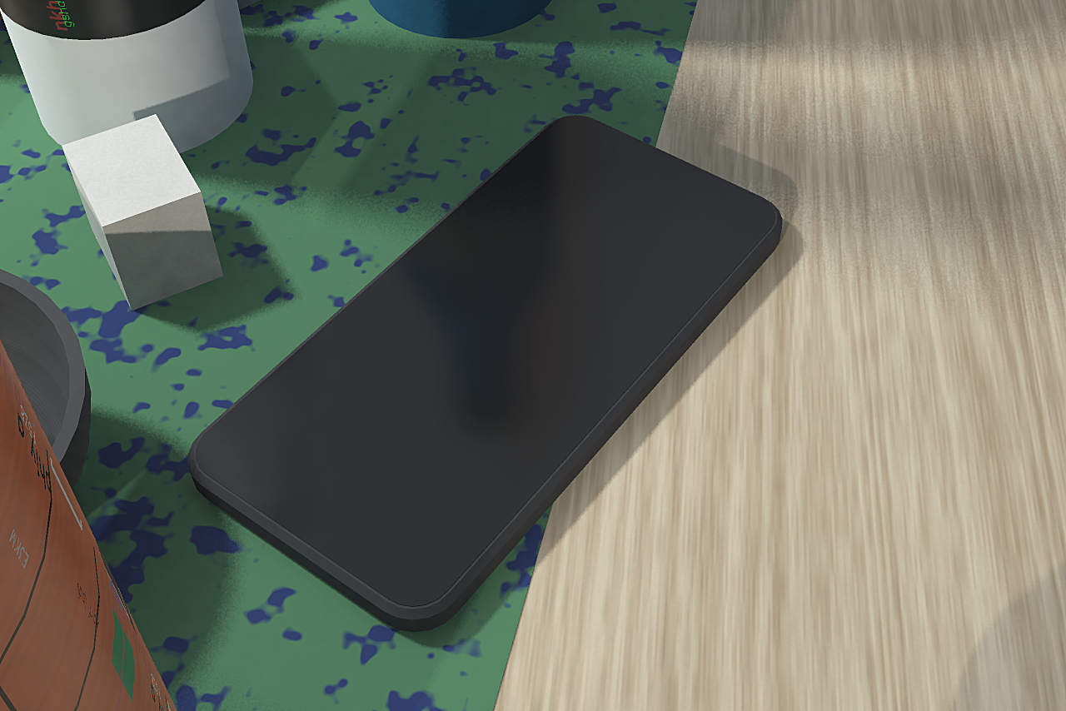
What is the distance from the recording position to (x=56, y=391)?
287mm

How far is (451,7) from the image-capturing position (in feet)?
1.27

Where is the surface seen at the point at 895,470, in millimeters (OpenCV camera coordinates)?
(80, 25, 295)

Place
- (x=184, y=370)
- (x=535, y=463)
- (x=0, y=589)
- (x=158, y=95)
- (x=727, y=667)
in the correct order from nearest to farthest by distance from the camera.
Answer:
(x=0, y=589)
(x=727, y=667)
(x=535, y=463)
(x=184, y=370)
(x=158, y=95)

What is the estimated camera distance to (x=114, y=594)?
0.16 m

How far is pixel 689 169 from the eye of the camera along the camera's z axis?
1.138 feet

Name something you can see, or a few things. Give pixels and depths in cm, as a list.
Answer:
- block (144, 211): 30.9 cm

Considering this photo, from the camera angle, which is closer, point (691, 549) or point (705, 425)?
point (691, 549)

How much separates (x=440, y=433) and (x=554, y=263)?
0.187ft

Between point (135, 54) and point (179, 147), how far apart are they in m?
0.03

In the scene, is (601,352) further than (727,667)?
Yes

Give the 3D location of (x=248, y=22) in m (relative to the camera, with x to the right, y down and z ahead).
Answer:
(-0.085, -0.100, 0.403)

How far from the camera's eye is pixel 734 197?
340mm

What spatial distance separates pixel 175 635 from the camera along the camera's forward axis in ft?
0.89

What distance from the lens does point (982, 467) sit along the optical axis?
296 mm

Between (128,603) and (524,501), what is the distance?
84 millimetres

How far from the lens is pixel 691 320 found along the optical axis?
31.3 cm
